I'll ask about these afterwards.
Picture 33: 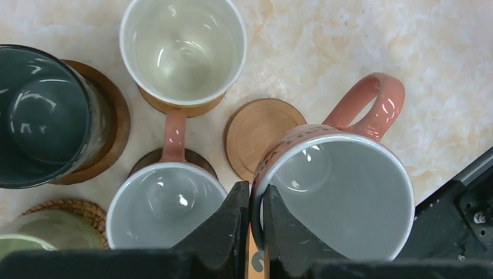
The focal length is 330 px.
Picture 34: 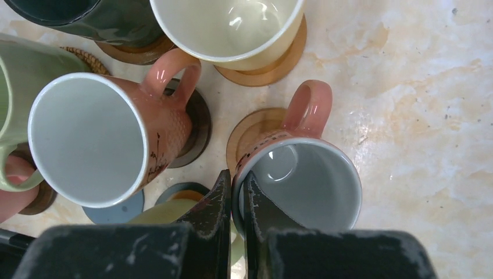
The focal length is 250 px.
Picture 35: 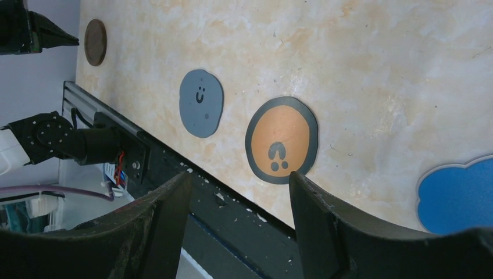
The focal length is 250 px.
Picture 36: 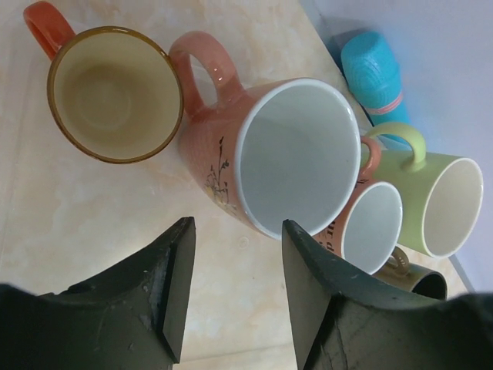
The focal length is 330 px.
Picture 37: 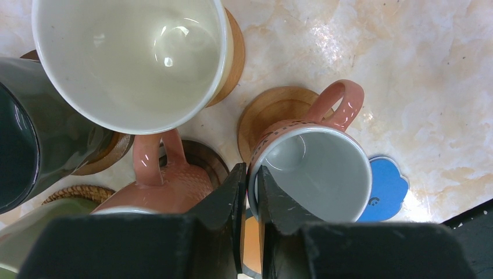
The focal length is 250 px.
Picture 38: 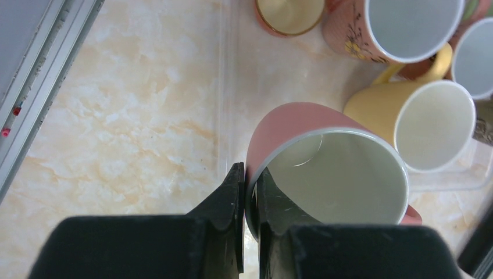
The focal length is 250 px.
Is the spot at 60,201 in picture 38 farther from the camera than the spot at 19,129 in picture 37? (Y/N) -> Y
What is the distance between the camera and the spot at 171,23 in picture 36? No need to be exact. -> about 222 millimeters
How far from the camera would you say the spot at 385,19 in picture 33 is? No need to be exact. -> about 361 millimeters
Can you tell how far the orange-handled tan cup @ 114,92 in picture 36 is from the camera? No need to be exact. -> about 202 millimeters
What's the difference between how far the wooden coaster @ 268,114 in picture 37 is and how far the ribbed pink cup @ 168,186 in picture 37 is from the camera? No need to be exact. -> about 65 millimeters
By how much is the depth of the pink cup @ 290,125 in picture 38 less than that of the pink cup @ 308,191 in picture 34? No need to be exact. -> 42 millimeters
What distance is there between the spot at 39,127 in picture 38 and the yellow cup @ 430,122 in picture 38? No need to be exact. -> about 394 millimeters
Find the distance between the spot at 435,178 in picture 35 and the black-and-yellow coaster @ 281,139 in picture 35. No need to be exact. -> about 129 millimeters
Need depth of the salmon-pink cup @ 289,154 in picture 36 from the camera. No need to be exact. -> about 213 millimeters
